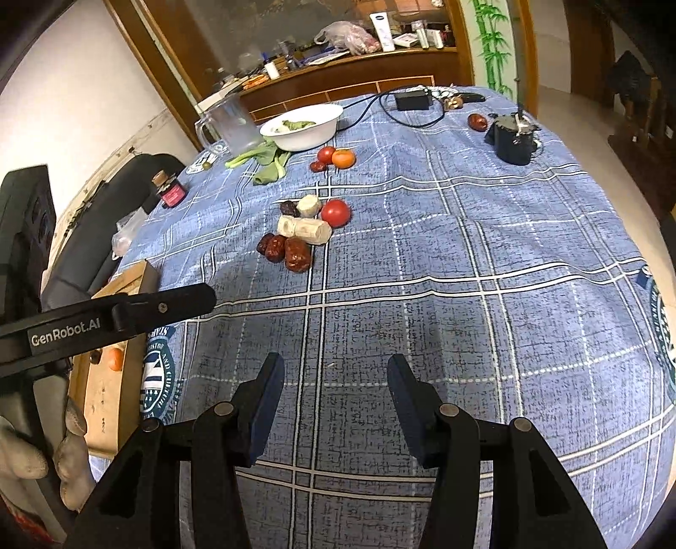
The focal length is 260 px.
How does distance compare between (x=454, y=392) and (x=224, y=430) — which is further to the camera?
(x=454, y=392)

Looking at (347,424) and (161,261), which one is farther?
(161,261)

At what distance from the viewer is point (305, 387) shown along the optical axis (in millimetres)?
198

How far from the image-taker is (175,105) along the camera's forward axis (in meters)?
1.005

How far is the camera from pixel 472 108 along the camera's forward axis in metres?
0.361

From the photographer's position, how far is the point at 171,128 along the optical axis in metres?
1.219

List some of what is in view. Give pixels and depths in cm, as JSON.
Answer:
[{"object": "blue desk", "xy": [465, 253], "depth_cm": 21.5}]

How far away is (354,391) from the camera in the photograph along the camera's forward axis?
0.604 ft

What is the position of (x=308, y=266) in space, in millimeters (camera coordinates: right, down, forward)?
(-25, -25, 259)

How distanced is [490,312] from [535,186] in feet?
0.624

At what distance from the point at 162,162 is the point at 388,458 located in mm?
1608

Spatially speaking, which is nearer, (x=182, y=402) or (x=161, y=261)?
(x=182, y=402)

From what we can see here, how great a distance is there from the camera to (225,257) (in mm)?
316

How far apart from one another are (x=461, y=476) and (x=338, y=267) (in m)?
0.221

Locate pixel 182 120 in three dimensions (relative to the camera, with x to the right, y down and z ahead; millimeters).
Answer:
(-894, -1013, 1088)

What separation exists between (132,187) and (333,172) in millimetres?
1276

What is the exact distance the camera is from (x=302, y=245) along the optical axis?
0.258 meters

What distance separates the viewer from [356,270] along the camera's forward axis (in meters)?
0.244
